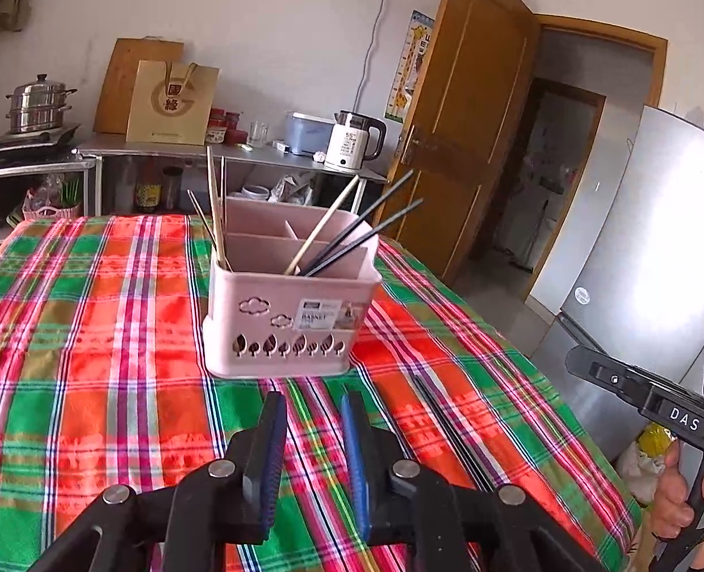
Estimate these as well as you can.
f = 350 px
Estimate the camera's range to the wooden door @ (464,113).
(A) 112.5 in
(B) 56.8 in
(B)
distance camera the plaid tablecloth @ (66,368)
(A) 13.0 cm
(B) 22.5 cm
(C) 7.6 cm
(B)
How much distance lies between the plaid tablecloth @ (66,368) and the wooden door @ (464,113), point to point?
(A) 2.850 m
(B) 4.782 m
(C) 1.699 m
(C)
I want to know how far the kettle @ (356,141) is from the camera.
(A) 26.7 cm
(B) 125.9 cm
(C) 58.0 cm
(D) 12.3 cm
(B)
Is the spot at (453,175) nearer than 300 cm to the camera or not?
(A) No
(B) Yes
(B)
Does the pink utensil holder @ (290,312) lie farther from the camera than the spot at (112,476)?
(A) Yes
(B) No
(A)
